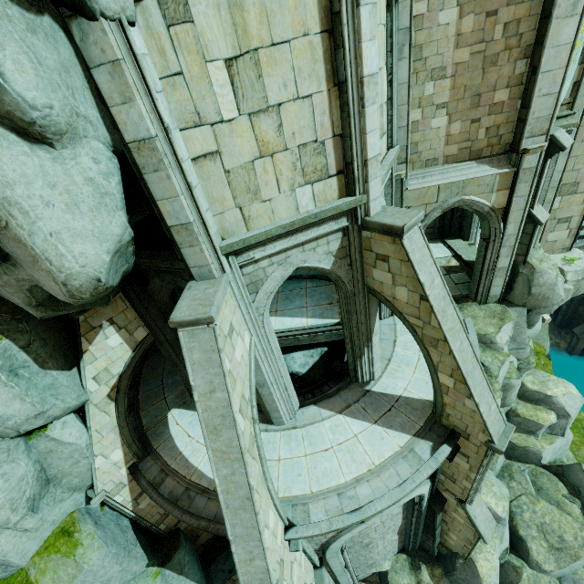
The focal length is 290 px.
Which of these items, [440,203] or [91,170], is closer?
[91,170]

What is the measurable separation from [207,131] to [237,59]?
121 cm

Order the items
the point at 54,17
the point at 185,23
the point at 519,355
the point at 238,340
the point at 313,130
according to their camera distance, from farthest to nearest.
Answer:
1. the point at 519,355
2. the point at 238,340
3. the point at 313,130
4. the point at 185,23
5. the point at 54,17

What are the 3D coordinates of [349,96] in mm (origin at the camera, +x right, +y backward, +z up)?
(1085, -5469, 3666)

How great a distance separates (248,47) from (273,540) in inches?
398

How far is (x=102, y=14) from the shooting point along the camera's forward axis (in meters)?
3.70

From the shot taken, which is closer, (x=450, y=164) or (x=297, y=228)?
(x=297, y=228)

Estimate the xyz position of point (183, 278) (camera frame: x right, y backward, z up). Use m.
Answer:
(-2.81, -7.59, 0.34)

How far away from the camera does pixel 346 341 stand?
9.77 metres

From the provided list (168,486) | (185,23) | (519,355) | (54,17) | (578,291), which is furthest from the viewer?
(578,291)

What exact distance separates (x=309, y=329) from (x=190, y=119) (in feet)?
34.6

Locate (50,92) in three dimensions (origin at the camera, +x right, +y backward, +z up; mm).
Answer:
(-2996, -3625, 2475)

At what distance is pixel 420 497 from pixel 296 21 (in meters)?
14.4

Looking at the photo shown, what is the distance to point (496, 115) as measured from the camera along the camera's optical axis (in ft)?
29.8

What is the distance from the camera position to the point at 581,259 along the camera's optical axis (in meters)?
16.5

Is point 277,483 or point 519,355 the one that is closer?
point 277,483

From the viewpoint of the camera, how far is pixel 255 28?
470 centimetres

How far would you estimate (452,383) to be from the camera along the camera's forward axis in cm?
790

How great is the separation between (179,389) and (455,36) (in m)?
15.2

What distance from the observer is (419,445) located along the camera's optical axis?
29.1 feet

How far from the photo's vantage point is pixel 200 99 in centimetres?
492

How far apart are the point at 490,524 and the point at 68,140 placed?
17.2 m

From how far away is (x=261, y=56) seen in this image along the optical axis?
490 cm
